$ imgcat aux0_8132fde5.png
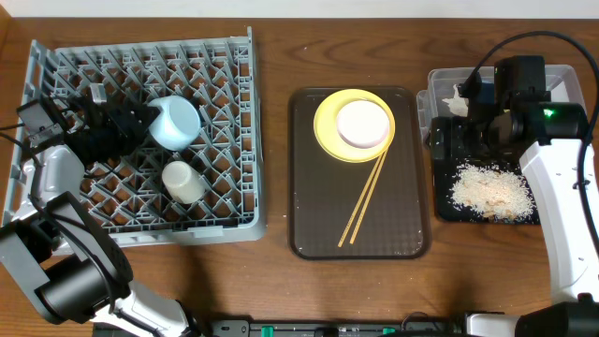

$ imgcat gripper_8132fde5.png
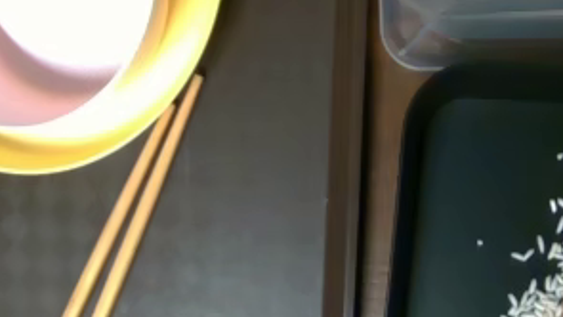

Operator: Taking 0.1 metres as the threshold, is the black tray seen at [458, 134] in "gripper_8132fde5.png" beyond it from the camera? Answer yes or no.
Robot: yes
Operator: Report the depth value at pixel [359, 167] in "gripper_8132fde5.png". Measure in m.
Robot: 0.272 metres
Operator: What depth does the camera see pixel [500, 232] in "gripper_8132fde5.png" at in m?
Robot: 0.262 metres
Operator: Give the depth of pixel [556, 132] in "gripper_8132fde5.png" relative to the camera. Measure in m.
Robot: 0.258 metres
